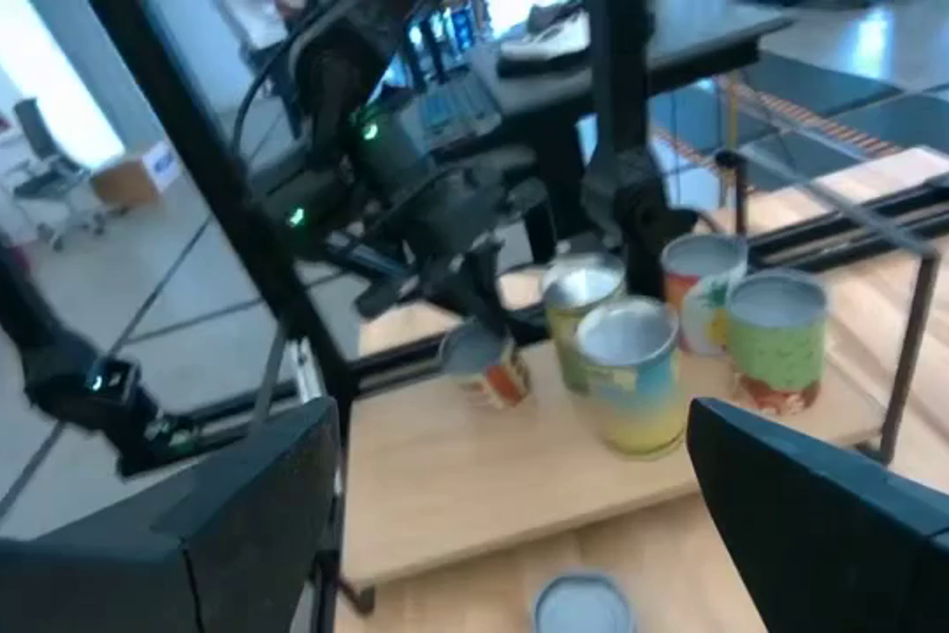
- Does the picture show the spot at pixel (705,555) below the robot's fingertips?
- Yes
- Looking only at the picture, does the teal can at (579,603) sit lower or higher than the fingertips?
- Lower
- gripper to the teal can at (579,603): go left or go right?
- Right
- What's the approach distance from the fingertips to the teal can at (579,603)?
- Approximately 18.4 centimetres
